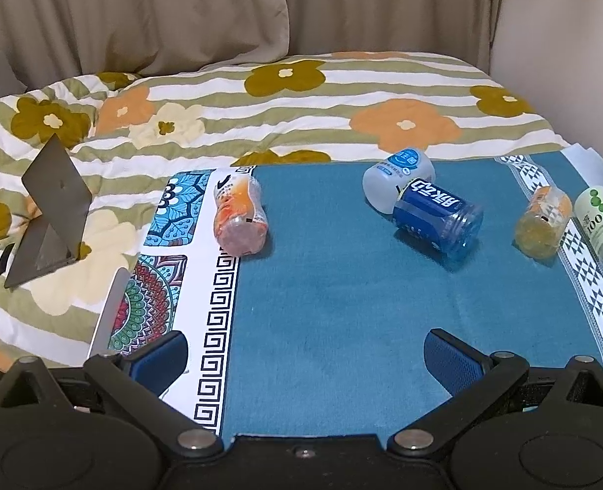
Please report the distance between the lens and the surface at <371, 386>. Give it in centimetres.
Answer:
Around 30.3 cm.
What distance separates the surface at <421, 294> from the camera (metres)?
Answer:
Around 0.363 m.
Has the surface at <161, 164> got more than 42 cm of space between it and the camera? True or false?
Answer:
True.
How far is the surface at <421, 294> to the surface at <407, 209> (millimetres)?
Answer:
Around 91 mm.
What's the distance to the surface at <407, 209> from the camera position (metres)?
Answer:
Around 0.381 m.
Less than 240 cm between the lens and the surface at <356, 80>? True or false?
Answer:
True.
